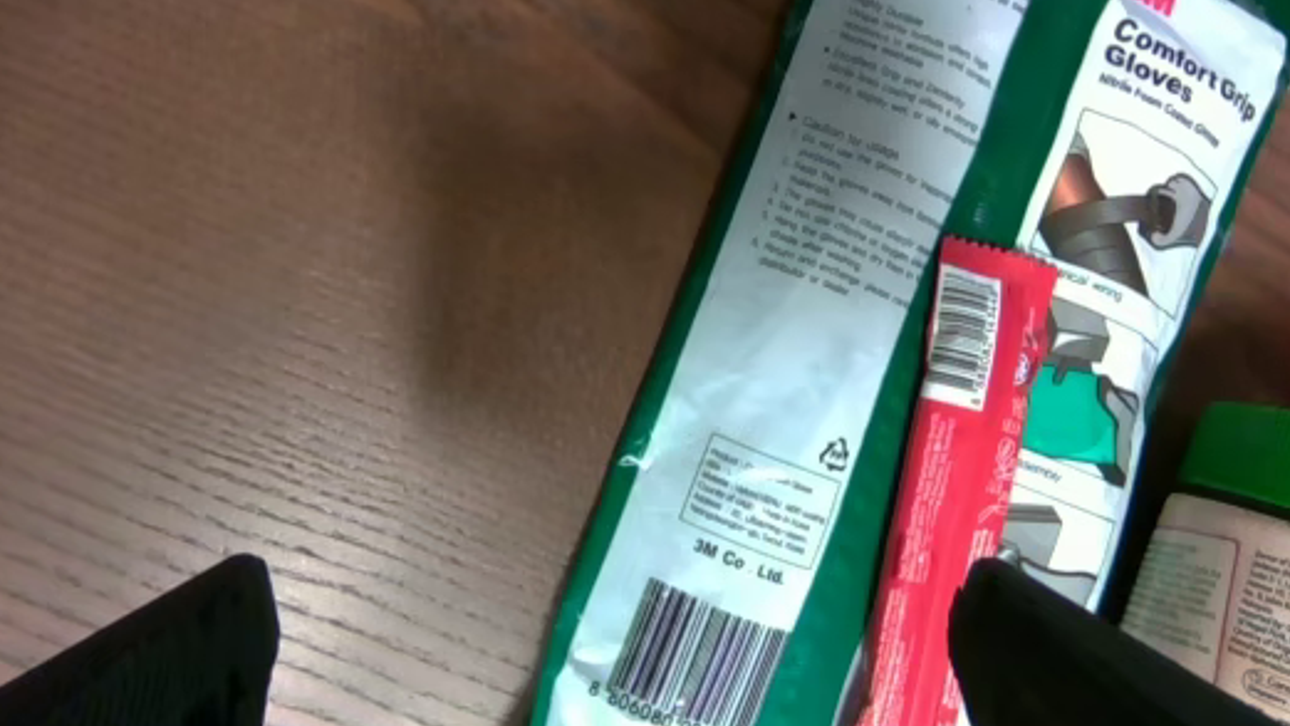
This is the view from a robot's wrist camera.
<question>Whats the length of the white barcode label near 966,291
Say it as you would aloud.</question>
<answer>Three centimetres</answer>
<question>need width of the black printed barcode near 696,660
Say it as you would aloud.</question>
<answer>Four centimetres</answer>
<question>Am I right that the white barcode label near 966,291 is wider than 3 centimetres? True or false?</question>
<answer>False</answer>
